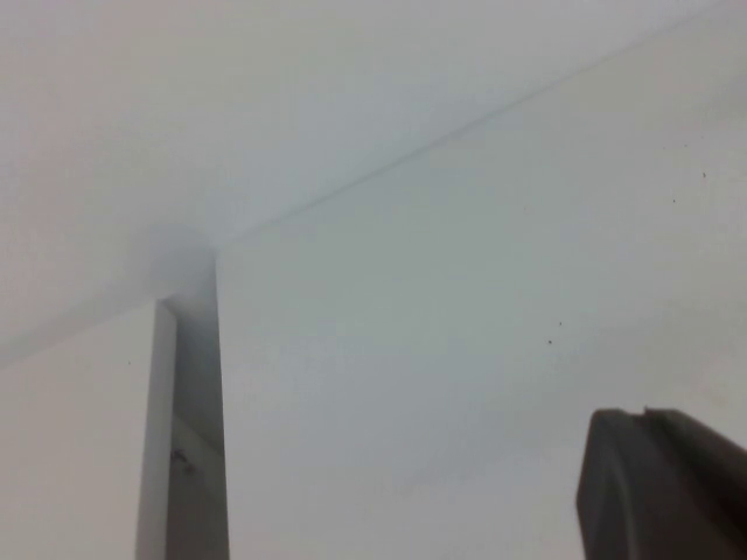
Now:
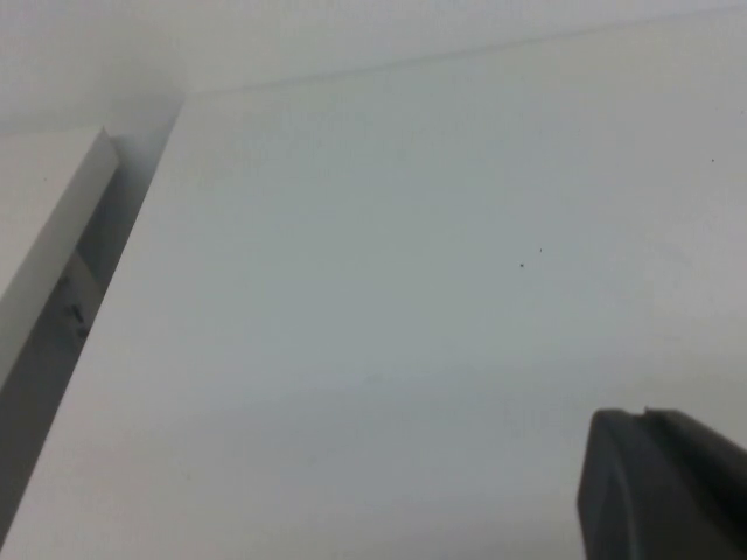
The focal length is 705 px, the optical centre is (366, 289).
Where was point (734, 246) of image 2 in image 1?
[667, 298]
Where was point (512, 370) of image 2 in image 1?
[535, 460]
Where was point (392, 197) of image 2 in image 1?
[391, 322]
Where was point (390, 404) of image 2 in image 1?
[455, 517]
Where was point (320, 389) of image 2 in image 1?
[398, 520]
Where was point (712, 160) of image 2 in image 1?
[629, 216]
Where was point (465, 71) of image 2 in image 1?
[407, 175]
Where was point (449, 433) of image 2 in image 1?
[507, 530]
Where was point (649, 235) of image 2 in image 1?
[600, 304]
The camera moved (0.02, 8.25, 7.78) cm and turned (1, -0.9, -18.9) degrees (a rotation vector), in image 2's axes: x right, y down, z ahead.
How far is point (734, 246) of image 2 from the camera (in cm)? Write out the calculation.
In image 1: (667, 298)
Lens distortion: small
With the camera's turn undone = (667, 298) rotated by (-1, 0.9, 18.9) degrees = (659, 410)
Disparity in y = 410 − 246 = 164 px
Pixels from centre = 410 − 289 = 121 px
Depth = (focal length × move down − pixels from centre × move ahead) ÷ disparity = (705 × 8.25 − 121 × 7.78) ÷ 164 = (5816.25 − 941.38) ÷ 164 = 4874.87 ÷ 164 = 29.7 cm
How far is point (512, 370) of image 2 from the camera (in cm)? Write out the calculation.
In image 1: (535, 460)
Lens distortion: small
With the camera's turn undone = (535, 460) rotated by (-1, 0.9, 18.9) degrees = (480, 521)
Disparity in y = 521 − 370 = 151 px
Pixels from centre = 521 − 289 = 232 px
Depth = (focal length × move down − pixels from centre × move ahead) ÷ disparity = (705 × 8.25 − 232 × 7.78) ÷ 151 = (5816.25 − 1804.96) ÷ 151 = 4011.29 ÷ 151 = 26.6 cm
